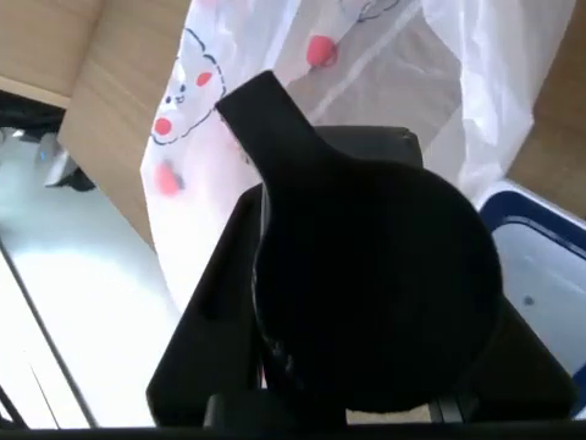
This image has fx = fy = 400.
Question: From the camera, how far is the surface at (100, 21)?
Answer: ~55.8 centimetres

Question: How far off is the surface at (150, 61) from whoever took this picture?
Answer: ~47.8 centimetres

Question: Q: distance between the surface at (64, 350) and the surface at (396, 38)?
Answer: ~205.4 centimetres

Question: Find the depth of the surface at (332, 44).
Answer: ~31.6 centimetres

Question: depth from camera for the surface at (44, 258)
Answer: ~204.6 centimetres

